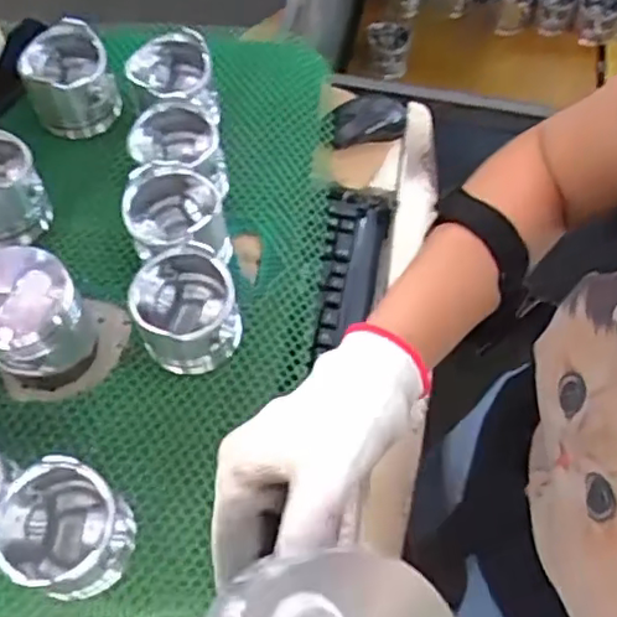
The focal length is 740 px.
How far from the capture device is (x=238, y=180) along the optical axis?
2.617 ft

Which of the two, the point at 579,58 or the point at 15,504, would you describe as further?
the point at 579,58

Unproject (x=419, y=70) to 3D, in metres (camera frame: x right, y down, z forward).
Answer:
(0.225, -0.485, 1.489)

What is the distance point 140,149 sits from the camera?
29.22 inches

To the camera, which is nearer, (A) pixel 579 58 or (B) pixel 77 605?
(B) pixel 77 605

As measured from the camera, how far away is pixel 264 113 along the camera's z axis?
0.845 metres

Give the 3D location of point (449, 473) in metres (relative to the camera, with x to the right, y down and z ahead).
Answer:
(0.135, 0.158, 0.706)

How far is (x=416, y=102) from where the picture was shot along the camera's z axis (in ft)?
3.125

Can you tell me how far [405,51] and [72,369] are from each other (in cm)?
104.1

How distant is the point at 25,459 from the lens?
65.2cm

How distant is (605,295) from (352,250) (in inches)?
21.06

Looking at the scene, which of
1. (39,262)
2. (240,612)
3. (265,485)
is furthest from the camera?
(39,262)

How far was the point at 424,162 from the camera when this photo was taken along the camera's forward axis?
88.8 centimetres

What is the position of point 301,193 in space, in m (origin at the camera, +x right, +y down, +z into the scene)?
(-0.007, -0.128, 0.827)

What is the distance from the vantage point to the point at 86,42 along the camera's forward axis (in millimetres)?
821

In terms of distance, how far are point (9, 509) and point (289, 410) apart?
317mm

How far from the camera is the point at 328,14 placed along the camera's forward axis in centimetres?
123.9

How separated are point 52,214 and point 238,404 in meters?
0.300

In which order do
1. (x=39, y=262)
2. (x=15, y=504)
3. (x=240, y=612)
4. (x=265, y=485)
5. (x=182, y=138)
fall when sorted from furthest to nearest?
(x=182, y=138) > (x=39, y=262) > (x=15, y=504) > (x=265, y=485) > (x=240, y=612)

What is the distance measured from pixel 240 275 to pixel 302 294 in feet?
0.220

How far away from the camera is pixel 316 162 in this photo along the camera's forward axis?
0.854 metres

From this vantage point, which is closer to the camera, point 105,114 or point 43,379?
point 43,379

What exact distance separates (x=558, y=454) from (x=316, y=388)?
115 millimetres
